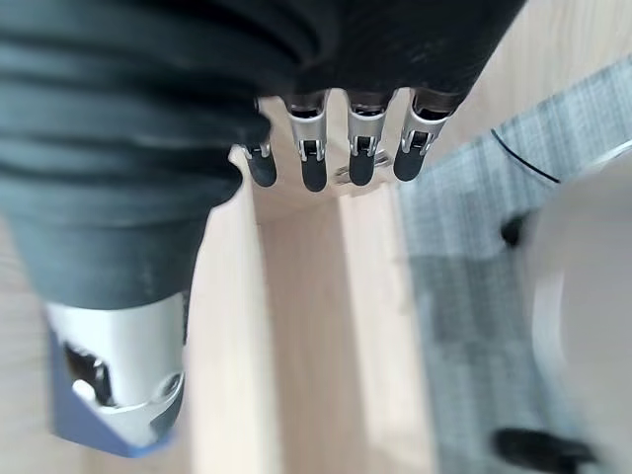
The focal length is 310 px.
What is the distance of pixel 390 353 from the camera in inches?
23.60

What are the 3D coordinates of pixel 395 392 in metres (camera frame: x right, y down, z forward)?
(0.181, 0.265, 0.591)

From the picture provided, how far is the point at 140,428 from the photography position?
0.133m

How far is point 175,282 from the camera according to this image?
9.4 cm

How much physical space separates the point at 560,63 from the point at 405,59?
56.9 centimetres

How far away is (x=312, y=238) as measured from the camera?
692 mm

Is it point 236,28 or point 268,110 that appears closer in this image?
point 236,28

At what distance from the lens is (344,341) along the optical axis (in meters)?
0.646

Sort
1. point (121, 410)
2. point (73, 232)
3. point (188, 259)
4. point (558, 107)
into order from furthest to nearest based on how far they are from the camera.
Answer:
point (558, 107)
point (121, 410)
point (188, 259)
point (73, 232)

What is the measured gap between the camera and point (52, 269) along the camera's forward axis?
0.079 metres

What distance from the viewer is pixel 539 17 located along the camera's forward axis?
0.347 metres

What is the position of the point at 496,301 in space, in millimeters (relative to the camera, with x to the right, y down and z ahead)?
(360, 91, 573)

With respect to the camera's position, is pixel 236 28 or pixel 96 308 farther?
pixel 96 308

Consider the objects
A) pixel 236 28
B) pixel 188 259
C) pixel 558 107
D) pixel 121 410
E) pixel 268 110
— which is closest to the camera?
pixel 236 28

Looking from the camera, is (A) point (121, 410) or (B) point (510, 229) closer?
(A) point (121, 410)

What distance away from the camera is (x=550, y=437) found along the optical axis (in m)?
0.520

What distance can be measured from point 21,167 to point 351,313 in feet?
2.022

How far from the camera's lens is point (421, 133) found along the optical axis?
0.454ft

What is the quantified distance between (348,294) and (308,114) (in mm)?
543

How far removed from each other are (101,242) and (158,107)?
0.118 feet

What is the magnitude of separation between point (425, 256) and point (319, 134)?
21.76 inches

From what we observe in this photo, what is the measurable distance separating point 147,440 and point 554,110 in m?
0.720

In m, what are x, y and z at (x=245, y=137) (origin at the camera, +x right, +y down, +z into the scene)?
(-0.013, -0.028, 0.076)
